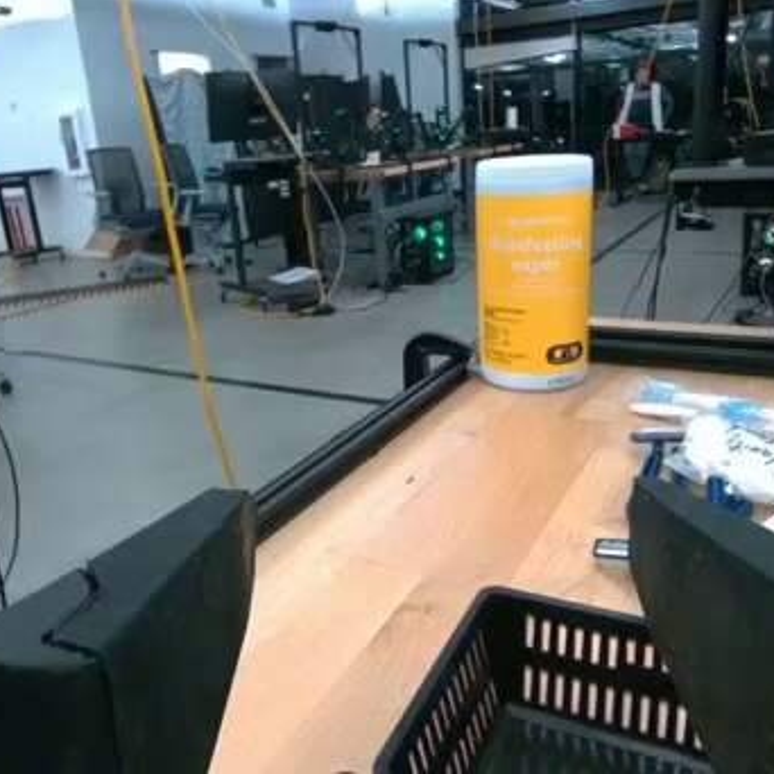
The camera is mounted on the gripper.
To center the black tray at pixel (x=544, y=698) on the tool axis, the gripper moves 63 mm to the right and 181 mm down.
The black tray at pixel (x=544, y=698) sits 311 mm from the camera.
